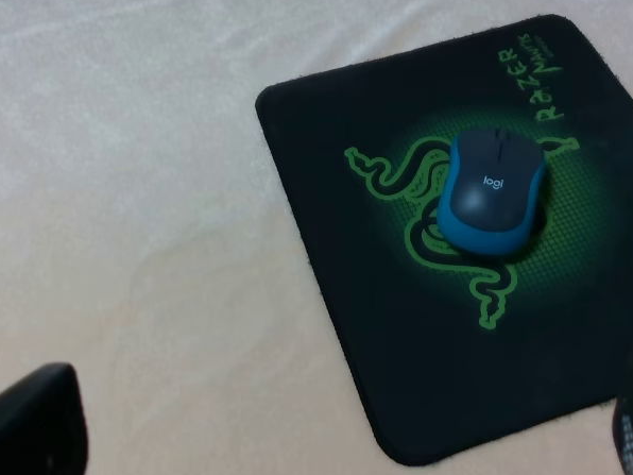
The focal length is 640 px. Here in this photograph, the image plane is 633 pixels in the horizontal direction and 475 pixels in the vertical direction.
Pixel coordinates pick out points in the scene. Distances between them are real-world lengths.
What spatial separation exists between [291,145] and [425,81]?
109 mm

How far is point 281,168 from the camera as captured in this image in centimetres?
42.7

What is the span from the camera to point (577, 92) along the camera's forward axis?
450mm

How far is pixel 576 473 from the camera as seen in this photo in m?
0.111

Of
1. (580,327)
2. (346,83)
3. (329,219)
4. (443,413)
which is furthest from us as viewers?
(346,83)

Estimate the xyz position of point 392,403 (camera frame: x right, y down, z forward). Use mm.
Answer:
(40, 88, 343)

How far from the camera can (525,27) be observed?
48.6cm

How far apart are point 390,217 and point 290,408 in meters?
0.133

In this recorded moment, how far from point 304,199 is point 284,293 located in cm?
6.7

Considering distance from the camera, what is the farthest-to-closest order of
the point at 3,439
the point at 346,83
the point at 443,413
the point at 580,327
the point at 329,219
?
the point at 346,83 > the point at 329,219 > the point at 580,327 > the point at 443,413 > the point at 3,439

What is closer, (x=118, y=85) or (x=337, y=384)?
(x=337, y=384)

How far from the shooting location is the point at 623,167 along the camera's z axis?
41.7cm

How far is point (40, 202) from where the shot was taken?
420mm

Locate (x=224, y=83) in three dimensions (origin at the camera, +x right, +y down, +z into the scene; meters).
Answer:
(-0.066, -0.111, 0.469)

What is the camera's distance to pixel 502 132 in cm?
40.0

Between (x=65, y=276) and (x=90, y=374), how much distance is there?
67 millimetres

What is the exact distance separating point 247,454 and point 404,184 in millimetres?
191

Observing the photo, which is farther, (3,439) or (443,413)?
(443,413)

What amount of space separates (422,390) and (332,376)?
0.049 m

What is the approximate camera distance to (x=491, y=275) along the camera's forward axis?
1.242ft

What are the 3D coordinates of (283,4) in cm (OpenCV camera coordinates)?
(-2.6, -18.2, 51.1)

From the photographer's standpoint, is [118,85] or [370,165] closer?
[370,165]

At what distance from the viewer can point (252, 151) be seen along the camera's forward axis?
0.437 metres
